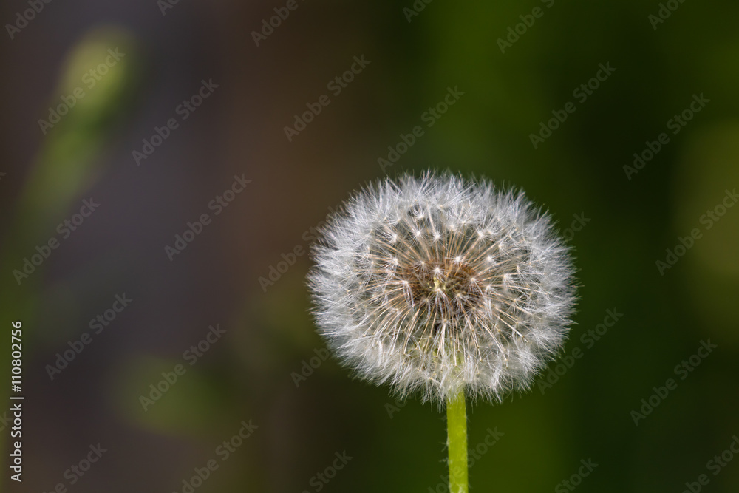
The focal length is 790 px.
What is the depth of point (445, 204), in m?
0.142
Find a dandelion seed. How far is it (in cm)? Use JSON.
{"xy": [443, 287], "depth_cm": 13.1}
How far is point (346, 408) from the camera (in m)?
0.179
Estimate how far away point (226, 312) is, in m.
0.165
